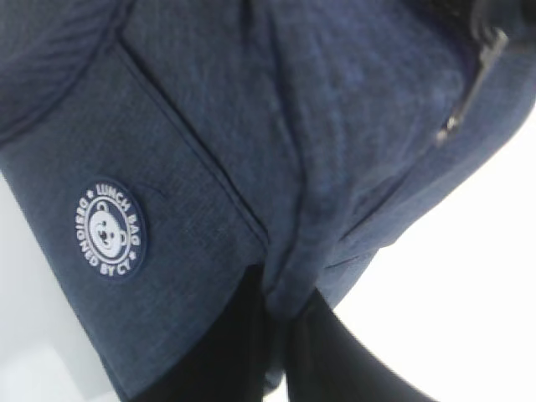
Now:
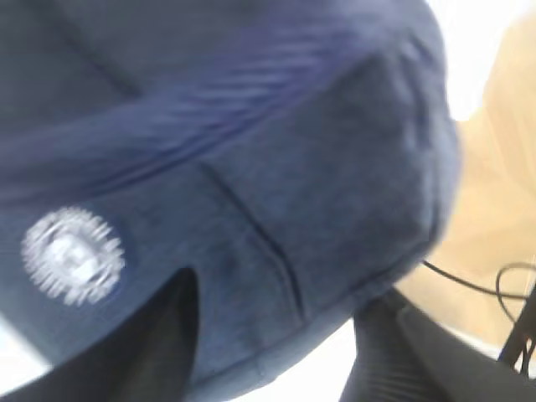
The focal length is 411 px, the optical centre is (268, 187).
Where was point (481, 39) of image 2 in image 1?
out of view
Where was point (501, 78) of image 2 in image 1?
out of view
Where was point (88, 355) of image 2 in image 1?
on the gripper
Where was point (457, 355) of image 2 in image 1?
on the gripper
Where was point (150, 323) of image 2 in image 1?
on the gripper
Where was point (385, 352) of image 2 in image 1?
on the gripper
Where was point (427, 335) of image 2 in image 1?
on the gripper
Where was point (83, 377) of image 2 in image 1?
on the gripper
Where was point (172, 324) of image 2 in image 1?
on the gripper
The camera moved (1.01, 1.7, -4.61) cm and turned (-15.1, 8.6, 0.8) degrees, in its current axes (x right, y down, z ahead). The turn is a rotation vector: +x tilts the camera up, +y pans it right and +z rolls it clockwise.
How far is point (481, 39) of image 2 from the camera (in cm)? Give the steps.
Match in image 1: out of view, so can't triangulate
Depth: about 44.8 cm
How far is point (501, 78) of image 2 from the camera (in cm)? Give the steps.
Match in image 1: out of view, so can't triangulate
Depth: about 45.2 cm
